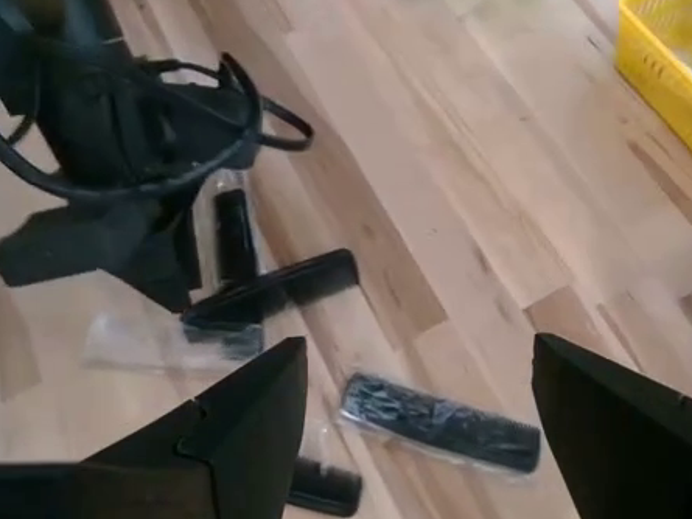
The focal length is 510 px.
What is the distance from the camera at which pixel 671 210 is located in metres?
0.336

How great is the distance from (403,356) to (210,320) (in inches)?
5.37

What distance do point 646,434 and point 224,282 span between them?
328 mm

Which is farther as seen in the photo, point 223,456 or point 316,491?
point 316,491

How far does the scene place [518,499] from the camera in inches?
11.62

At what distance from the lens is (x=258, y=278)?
1.190 feet

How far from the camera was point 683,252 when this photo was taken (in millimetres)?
326

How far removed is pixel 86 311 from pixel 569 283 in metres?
0.343

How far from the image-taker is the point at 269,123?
40.7 centimetres

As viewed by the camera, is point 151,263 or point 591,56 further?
point 591,56

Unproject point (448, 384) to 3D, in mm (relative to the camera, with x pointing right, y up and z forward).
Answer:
(67, -81, 323)

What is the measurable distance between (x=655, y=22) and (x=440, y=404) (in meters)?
0.316

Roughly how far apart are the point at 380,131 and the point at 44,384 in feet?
0.996

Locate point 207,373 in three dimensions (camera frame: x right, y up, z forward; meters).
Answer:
(-0.093, -0.078, 0.348)

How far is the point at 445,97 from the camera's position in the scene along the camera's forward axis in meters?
0.391

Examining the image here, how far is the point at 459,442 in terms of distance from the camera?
1.011 ft

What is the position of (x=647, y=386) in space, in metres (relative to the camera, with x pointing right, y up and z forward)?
(0.048, -0.020, 0.075)

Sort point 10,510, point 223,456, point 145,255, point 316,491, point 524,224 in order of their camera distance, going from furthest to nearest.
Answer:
point 524,224 → point 316,491 → point 145,255 → point 223,456 → point 10,510

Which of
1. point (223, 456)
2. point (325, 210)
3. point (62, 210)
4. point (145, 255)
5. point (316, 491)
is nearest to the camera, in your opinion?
point (223, 456)

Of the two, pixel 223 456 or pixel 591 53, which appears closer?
pixel 223 456

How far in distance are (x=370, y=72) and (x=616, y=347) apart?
276 millimetres

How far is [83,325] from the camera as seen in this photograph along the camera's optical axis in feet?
1.222

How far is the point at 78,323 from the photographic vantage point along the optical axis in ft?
1.225
